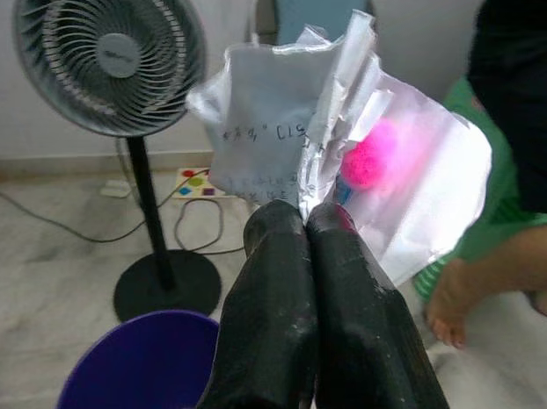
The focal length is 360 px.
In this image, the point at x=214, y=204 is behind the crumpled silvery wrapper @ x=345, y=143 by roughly 118.5cm.
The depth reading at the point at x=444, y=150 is 11.4cm.
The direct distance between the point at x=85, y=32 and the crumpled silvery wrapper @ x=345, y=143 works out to 54.2cm.
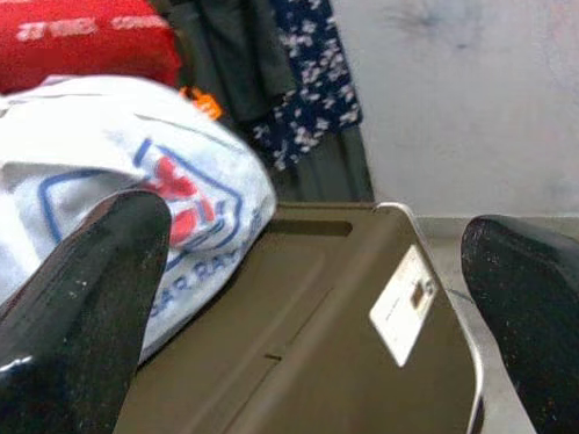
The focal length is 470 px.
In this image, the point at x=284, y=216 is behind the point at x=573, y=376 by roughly 41.7cm.
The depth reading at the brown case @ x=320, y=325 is 33.2cm.
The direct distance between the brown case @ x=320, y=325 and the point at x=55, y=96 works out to 28.0cm.
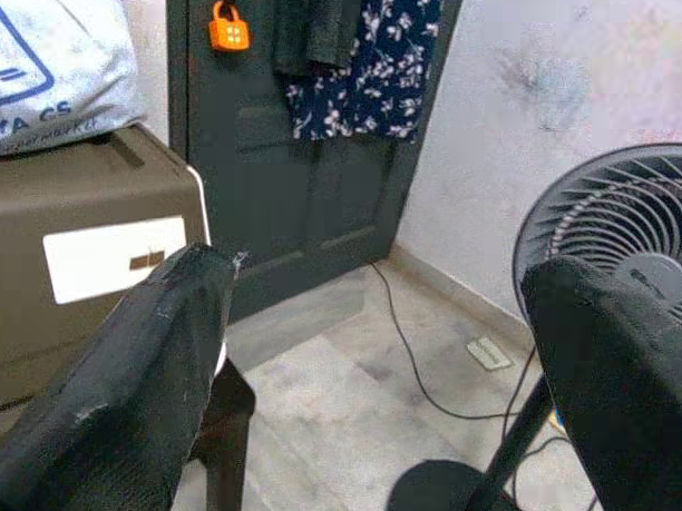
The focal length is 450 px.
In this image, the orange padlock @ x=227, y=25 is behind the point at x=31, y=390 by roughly 45.3cm.
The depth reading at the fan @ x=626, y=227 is 45.2cm.
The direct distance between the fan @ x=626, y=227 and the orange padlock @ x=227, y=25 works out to 70.3cm.
